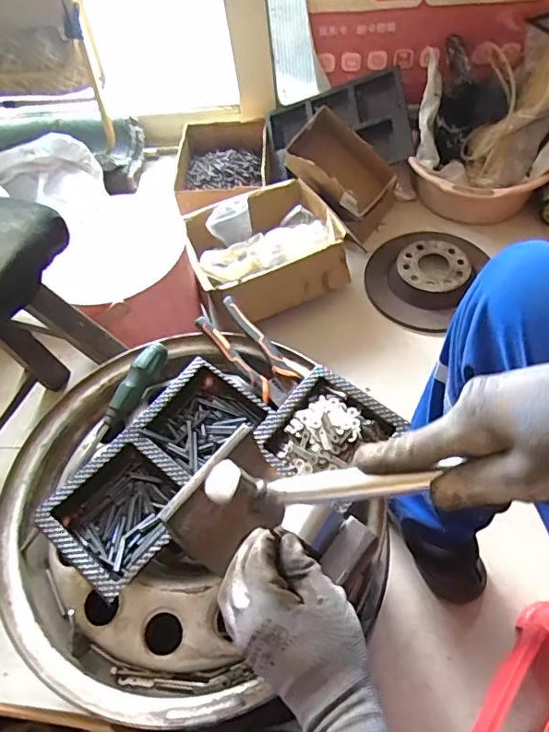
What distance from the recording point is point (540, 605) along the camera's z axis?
28.50 inches

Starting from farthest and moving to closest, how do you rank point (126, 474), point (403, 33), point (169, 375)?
1. point (403, 33)
2. point (169, 375)
3. point (126, 474)

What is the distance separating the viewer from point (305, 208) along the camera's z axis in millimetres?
1067

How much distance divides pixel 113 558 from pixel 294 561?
0.192 meters

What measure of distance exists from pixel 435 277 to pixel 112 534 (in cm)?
78.0

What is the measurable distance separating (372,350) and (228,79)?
2.511 feet

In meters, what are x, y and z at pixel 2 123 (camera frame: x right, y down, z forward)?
(-0.653, -0.585, 1.267)

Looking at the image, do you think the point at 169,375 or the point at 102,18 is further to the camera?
the point at 102,18

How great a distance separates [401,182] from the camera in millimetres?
1139

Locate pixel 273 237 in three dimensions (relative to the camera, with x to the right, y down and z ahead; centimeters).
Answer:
(-0.1, -24.7, 99.4)

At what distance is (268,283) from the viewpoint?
94.4cm

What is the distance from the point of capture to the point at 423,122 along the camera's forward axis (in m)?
1.056

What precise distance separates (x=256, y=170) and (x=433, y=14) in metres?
0.498

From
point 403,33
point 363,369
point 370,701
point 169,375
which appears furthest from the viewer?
point 403,33

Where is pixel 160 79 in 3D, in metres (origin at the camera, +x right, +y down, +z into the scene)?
(-0.280, -0.704, 1.272)

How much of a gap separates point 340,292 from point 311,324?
3.76 inches

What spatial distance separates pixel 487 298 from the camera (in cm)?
44.3

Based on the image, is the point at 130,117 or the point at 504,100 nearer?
the point at 504,100

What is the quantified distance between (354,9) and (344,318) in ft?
2.191

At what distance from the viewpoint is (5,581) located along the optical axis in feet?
1.623

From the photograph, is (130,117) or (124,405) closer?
(124,405)

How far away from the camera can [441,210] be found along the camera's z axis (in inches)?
45.19

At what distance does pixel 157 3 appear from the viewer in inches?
44.49
